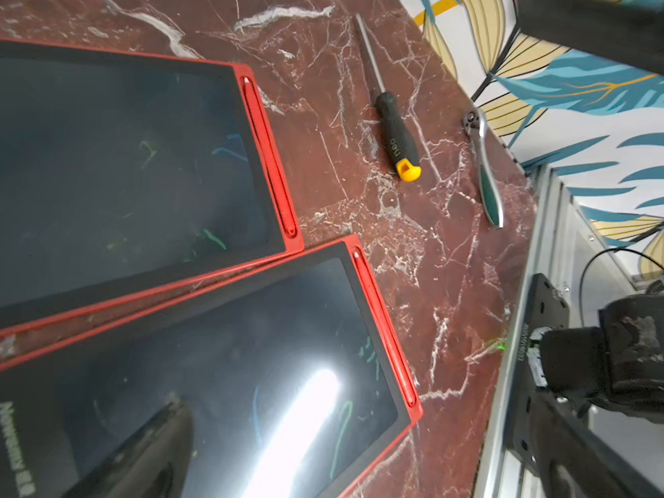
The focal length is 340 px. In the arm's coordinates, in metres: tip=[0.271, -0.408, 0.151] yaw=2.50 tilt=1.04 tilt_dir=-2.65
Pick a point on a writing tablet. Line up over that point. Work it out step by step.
Writing tablet: at (218, 362)
Going straight down, the gripper lands at: (224, 397)
Gap right in the picture ≈ -0.006 m
Gap up in the picture ≈ 0.017 m
Picture right, in the arm's axes = (cos(yaw), sin(yaw)) = (cos(2.50), sin(2.50)) = (-0.801, 0.598)
Picture up, in the arm's axes = (-sin(yaw), cos(yaw)) = (-0.598, -0.801)
Move = gap right × picture right + gap up × picture up = -0.006 × (-0.801, 0.598) + 0.017 × (-0.598, -0.801) = (-0.005, -0.017) m
Target = tip + move = (0.271, -0.408) + (-0.005, -0.017) = (0.266, -0.425) m
Distance to move = √((-0.005)² + (-0.017)²) = 0.018 m
Lined up already (within 0.02 m)? 0.018 < 0.02, so yes
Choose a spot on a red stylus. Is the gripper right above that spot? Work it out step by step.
Red stylus: at (383, 329)
Going straight down, the gripper lands at: (224, 397)
Gap right in the picture ≈ 0.116 m
Gap up in the picture ≈ 0.042 m
Picture right, in the arm's axes = (cos(yaw), sin(yaw)) = (cos(2.50), sin(2.50)) = (-0.801, 0.598)
Picture up, in the arm's axes = (-sin(yaw), cos(yaw)) = (-0.598, -0.801)
Move = gap right × picture right + gap up × picture up = 0.116 × (-0.801, 0.598) + 0.042 × (-0.598, -0.801) = (-0.118, 0.036) m
Target = tip + move = (0.271, -0.408) + (-0.118, 0.036) = (0.153, -0.372) m
Distance to move = √((-0.118)² + 0.036²) = 0.123 m
Lined up (within 0.02 m)? 0.123 ≥ 0.02, so no
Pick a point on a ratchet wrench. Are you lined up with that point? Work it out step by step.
Ratchet wrench: at (486, 172)
Going straight down, the gripper lands at: (224, 397)
Gap right in the picture ≈ 0.270 m
Gap up in the picture ≈ 0.222 m
Picture right, in the arm's axes = (cos(yaw), sin(yaw)) = (cos(2.50), sin(2.50)) = (-0.801, 0.598)
Picture up, in the arm's axes = (-sin(yaw), cos(yaw)) = (-0.598, -0.801)
Move = gap right × picture right + gap up × picture up = 0.270 × (-0.801, 0.598) + 0.222 × (-0.598, -0.801) = (-0.349, -0.016) m
Target = tip + move = (0.271, -0.408) + (-0.349, -0.016) = (-0.078, -0.424) m
Distance to move = √((-0.349)² + (-0.016)²) = 0.349 m
Lined up (within 0.02 m)? 0.349 ≥ 0.02, so no
